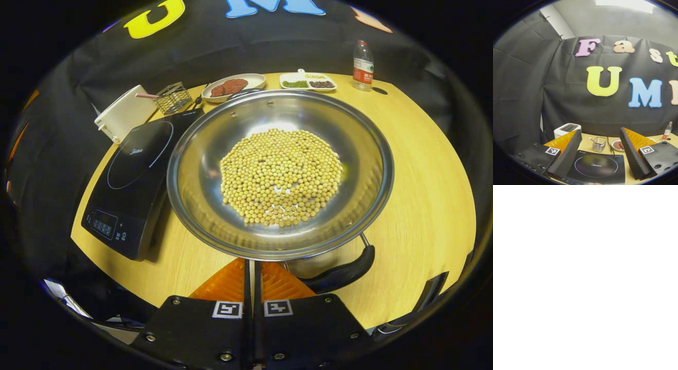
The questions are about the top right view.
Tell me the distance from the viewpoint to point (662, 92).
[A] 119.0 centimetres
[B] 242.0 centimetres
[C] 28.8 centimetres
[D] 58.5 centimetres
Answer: [D] 58.5 centimetres
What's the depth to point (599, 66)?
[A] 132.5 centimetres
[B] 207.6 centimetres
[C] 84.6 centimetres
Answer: [C] 84.6 centimetres
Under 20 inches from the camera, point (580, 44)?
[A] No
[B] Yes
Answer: [A] No
